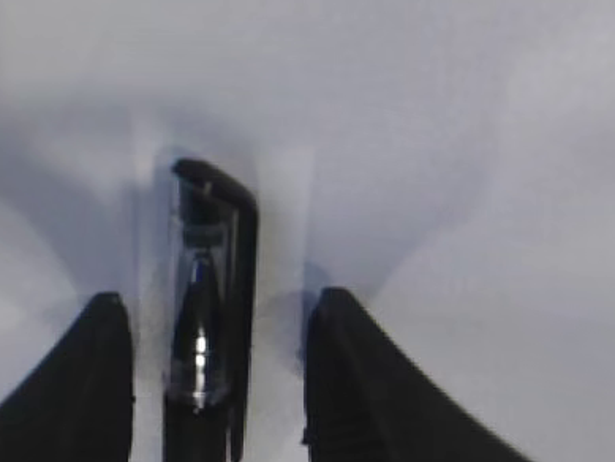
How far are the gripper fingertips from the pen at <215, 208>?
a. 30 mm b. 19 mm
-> b
